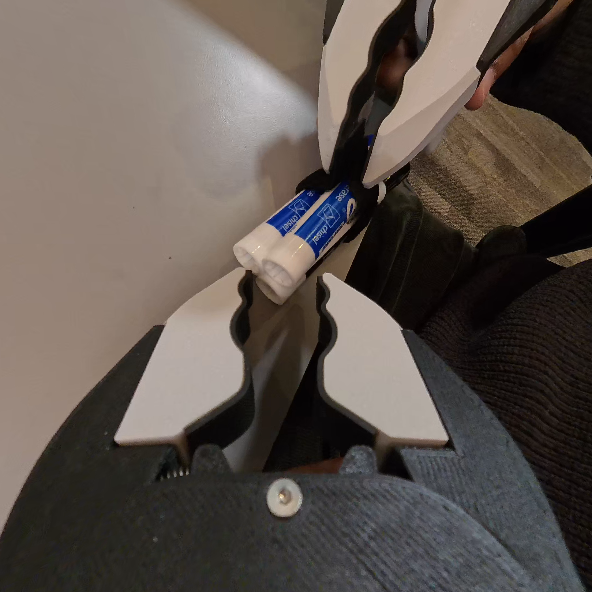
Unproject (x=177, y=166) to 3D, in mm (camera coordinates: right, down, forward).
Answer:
(-60, -65, 147)

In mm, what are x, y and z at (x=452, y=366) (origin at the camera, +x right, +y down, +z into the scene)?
(109, 49, 209)

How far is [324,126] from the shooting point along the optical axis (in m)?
0.140

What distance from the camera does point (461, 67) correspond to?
0.115 metres

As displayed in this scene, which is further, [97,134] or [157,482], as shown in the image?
[97,134]

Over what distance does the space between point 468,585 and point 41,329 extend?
5.79 inches

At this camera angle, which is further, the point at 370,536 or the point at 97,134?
the point at 97,134

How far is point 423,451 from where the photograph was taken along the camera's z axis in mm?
62

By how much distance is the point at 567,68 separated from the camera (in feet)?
0.635

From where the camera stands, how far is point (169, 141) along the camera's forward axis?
5.79 inches

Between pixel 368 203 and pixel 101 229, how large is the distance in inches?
5.03

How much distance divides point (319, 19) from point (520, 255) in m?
0.260

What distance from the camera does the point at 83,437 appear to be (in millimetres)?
62

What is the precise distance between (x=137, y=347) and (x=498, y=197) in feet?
5.844

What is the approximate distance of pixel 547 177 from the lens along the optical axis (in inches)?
65.35

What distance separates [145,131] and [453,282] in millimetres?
270

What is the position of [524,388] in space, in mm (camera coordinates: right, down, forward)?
(133, 53, 175)

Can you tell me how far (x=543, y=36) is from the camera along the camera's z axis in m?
0.187

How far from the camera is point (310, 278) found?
0.545 ft

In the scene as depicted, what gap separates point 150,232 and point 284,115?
10.8 centimetres

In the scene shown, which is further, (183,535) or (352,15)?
(352,15)
